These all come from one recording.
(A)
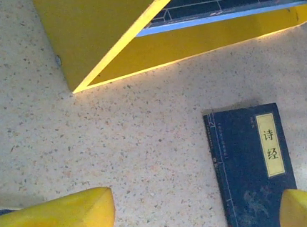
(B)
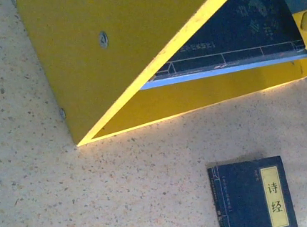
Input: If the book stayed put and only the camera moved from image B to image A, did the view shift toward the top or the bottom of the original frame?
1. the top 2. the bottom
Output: 2
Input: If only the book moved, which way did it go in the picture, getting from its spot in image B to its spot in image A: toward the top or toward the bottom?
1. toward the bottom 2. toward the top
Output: 2
